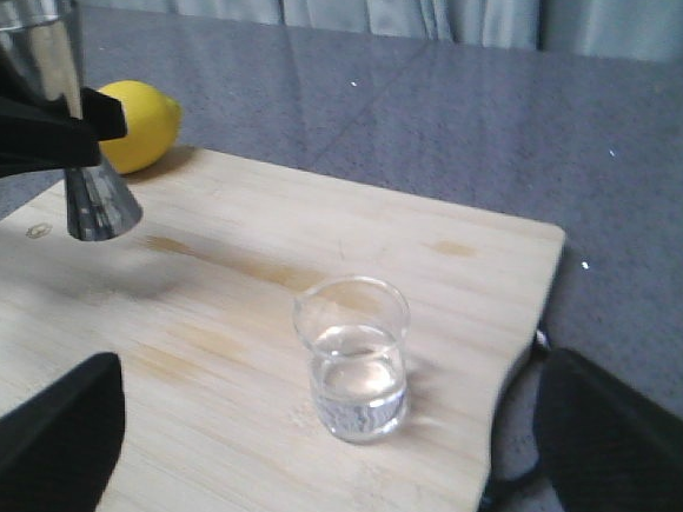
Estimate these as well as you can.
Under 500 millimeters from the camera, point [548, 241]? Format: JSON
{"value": true}
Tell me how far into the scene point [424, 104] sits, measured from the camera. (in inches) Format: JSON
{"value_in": 21.8}
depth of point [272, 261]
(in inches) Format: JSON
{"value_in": 14.3}
